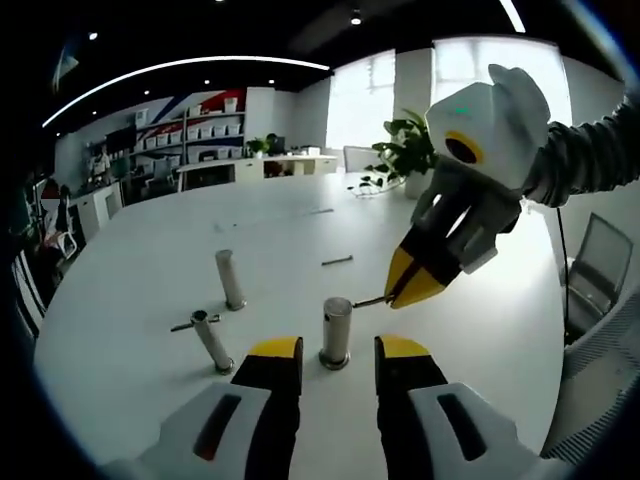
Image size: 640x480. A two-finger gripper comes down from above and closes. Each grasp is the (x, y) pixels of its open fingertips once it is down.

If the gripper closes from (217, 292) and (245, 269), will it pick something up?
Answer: Yes

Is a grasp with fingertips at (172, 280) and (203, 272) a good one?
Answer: No

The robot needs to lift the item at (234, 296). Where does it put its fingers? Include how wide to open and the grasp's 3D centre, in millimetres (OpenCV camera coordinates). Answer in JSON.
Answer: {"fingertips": [[211, 283], [247, 275]], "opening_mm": 41, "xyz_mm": [-108, 37, 200]}

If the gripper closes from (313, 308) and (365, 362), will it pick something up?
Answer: Yes

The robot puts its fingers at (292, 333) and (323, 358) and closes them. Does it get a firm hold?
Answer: No

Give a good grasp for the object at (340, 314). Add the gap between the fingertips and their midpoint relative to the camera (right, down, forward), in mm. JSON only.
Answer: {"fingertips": [[307, 331], [363, 337]], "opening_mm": 43, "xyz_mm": [2, 69, 150]}

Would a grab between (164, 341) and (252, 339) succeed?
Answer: Yes

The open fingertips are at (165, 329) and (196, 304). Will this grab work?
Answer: No

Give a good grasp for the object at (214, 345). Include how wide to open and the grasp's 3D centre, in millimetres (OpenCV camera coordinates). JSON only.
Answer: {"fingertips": [[194, 358], [228, 327]], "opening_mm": 41, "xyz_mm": [-92, 74, 129]}

